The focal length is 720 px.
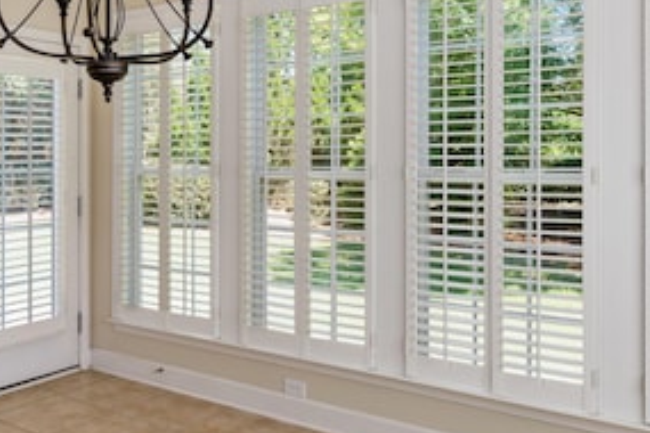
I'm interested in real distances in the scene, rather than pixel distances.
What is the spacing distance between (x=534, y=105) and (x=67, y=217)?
9.20 feet

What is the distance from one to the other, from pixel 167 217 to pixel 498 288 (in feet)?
6.40

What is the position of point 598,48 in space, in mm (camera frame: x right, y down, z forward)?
(1051, -660, 3024)

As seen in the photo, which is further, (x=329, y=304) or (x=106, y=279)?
(x=106, y=279)

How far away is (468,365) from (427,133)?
1.05m

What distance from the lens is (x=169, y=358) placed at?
14.0 feet

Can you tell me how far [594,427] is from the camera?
3.11 metres

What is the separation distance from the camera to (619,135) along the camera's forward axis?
3.01m

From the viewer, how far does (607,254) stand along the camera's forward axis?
120 inches

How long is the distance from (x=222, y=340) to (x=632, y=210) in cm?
216

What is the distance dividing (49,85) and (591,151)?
300 cm

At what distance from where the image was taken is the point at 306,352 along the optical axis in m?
3.75

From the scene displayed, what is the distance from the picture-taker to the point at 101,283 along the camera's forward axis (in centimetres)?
453

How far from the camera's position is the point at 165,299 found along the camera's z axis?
424 cm

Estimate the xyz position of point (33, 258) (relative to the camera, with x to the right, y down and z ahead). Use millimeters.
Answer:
(-1753, 254, 4125)

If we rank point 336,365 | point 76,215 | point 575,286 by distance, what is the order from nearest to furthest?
1. point 575,286
2. point 336,365
3. point 76,215

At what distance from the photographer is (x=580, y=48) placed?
3055mm

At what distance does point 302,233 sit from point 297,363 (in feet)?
2.26

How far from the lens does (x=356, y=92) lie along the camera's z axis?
355 centimetres

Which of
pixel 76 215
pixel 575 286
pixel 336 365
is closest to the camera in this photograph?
pixel 575 286

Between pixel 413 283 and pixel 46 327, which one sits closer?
pixel 413 283

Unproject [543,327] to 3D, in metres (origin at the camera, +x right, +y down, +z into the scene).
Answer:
(0.88, 0.46, 3.16)

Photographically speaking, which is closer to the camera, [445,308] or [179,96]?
[445,308]
